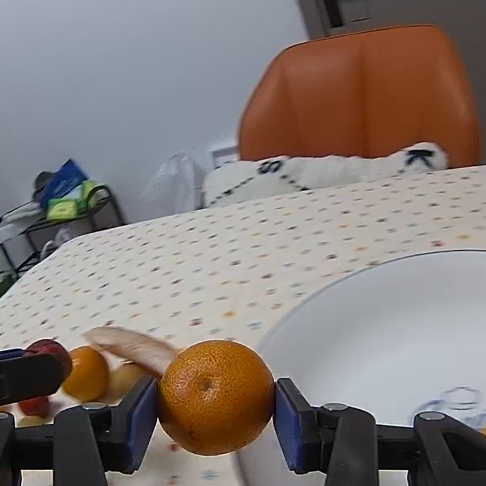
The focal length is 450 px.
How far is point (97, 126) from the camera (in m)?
1.85
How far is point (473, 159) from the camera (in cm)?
56.7
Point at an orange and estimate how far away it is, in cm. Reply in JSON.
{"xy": [216, 393], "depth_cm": 12.4}
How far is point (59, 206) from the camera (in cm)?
185.9
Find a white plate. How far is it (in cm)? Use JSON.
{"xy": [444, 331], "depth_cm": 23.2}
